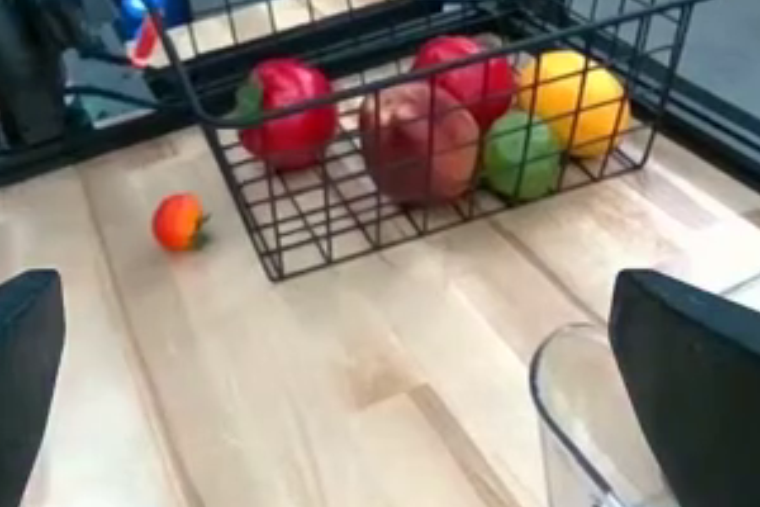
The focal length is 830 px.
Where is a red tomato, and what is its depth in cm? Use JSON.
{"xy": [287, 140], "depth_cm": 52.3}
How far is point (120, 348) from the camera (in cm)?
43.7
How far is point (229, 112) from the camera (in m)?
0.623
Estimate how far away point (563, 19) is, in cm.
66.2
